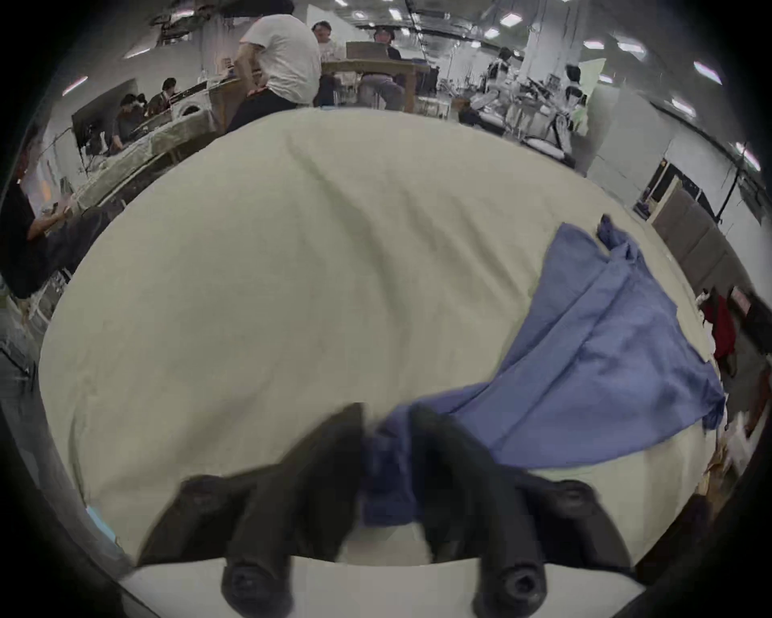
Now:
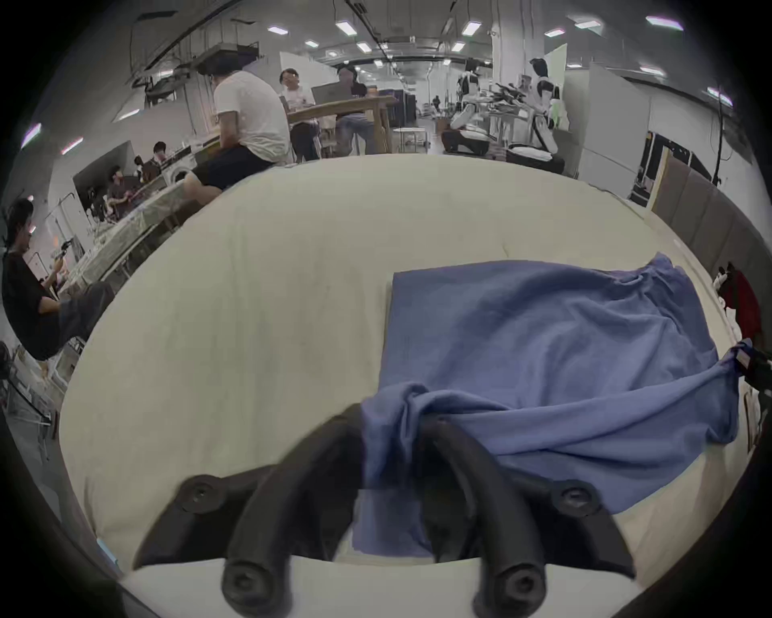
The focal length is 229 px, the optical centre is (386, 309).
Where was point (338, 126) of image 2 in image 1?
[362, 84]
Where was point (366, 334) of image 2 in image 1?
[479, 241]
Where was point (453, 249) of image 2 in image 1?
[518, 201]
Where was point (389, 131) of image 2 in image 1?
[414, 98]
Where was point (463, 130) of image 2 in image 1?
[482, 112]
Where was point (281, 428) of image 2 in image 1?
[426, 307]
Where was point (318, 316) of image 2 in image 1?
[430, 220]
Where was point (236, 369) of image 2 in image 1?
[348, 254]
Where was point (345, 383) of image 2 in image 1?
[476, 273]
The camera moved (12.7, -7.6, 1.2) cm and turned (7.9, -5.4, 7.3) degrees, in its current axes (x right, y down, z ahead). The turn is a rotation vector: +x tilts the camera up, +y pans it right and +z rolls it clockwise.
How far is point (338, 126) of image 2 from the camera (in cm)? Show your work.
In image 1: (362, 84)
Lens distortion: too large to triangulate
Depth by eye ≈ 173.7 cm
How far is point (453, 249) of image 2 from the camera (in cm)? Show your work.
In image 1: (518, 201)
Lens distortion: too large to triangulate
Depth by eye ≈ 28.6 cm
